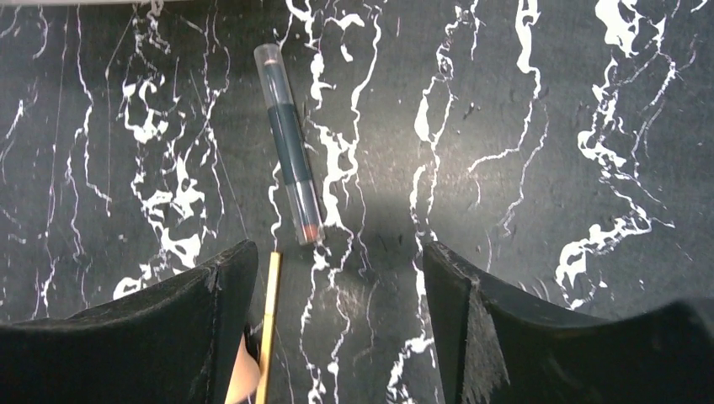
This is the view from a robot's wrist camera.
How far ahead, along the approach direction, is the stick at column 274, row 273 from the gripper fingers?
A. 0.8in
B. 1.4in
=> B
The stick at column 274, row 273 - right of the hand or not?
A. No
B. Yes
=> A
